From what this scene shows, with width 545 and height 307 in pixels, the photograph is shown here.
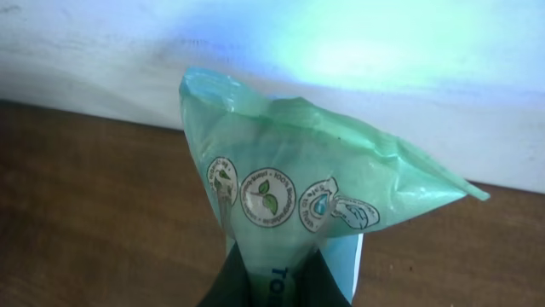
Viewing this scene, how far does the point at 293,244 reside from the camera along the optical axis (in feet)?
0.226

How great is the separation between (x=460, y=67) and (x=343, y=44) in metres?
0.072

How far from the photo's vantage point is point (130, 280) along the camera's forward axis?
28.3cm

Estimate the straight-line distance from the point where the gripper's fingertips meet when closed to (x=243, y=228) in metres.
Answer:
0.029

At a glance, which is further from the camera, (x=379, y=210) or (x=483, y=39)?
(x=483, y=39)

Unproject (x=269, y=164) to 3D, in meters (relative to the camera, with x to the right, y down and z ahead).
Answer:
(0.000, 0.003, 0.073)

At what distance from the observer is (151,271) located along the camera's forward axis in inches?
11.18

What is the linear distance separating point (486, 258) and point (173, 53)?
1.057ft

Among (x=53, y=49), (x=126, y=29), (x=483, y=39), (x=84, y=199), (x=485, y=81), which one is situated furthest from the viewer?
(x=84, y=199)

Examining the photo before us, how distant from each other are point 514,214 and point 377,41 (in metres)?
0.215

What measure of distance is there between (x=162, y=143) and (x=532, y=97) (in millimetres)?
360

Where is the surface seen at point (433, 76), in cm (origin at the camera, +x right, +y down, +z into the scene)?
(10.7, -5.0, 17.9)

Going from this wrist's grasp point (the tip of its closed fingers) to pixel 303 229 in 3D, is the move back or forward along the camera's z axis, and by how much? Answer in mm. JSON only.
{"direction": "back", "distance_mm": 25}

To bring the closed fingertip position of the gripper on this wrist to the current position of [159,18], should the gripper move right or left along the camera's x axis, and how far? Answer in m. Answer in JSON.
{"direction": "left", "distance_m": 0.082}

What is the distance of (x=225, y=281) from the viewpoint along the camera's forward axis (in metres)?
0.064

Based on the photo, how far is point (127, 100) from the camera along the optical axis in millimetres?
336

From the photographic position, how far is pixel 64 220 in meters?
0.332

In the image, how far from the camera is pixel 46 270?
0.305 m

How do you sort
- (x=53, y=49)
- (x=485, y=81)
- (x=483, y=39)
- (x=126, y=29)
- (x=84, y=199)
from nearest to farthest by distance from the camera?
(x=483, y=39) < (x=485, y=81) < (x=126, y=29) < (x=53, y=49) < (x=84, y=199)

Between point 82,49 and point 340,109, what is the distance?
0.254m

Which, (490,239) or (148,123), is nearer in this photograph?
(490,239)

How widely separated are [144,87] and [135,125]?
10.8cm

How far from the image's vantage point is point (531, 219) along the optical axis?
244mm

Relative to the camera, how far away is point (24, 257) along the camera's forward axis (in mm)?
318

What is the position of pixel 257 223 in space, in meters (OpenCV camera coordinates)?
(-0.003, 0.018, 0.070)

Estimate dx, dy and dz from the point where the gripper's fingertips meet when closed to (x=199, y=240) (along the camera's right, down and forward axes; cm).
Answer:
(-7.4, 5.7, 19.6)

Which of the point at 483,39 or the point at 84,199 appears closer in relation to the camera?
the point at 483,39
